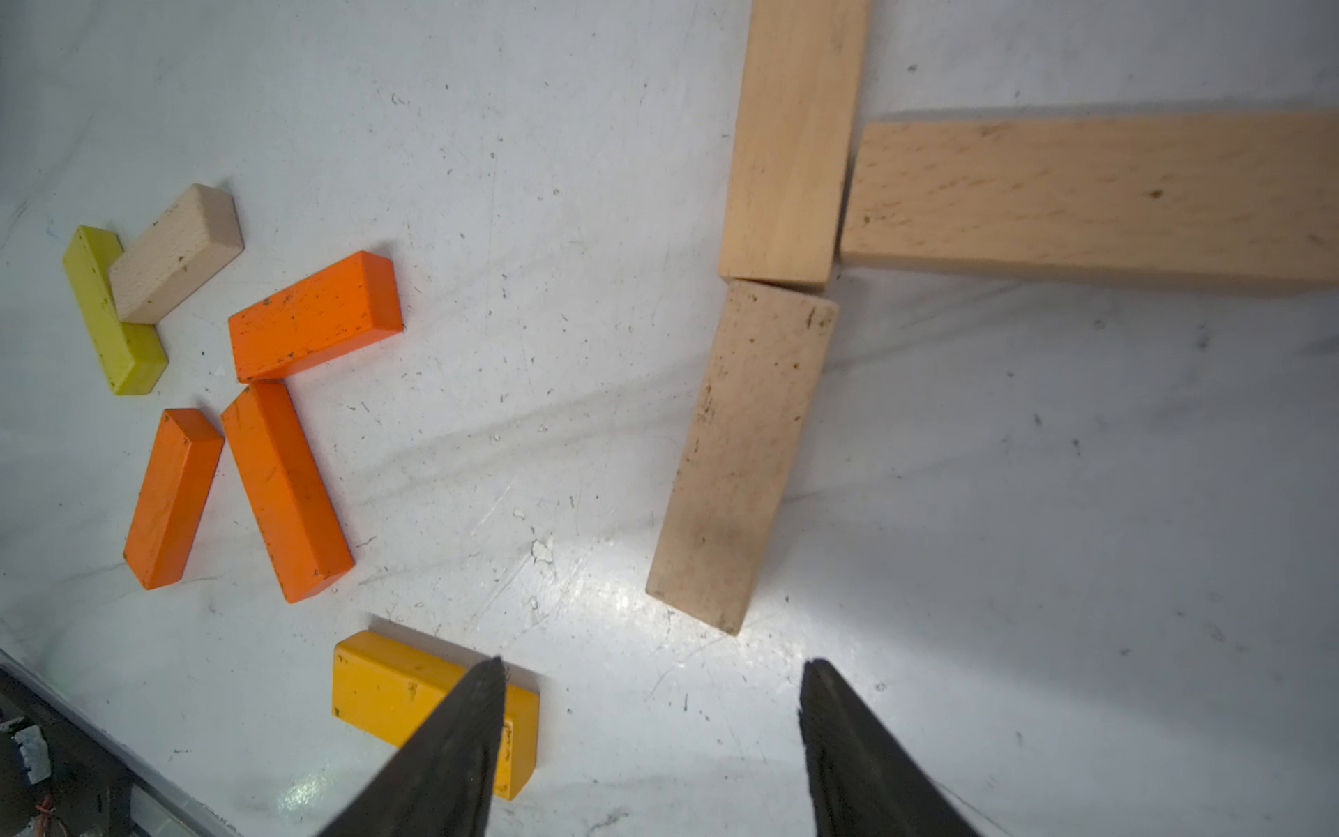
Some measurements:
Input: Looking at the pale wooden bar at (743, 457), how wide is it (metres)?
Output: About 0.029 metres.
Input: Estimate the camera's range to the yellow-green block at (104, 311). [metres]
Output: The depth is 0.250 metres.
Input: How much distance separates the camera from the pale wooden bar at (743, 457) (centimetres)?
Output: 12.7 centimetres or so.
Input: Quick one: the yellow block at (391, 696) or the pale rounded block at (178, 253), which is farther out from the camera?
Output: The pale rounded block sits farther back.
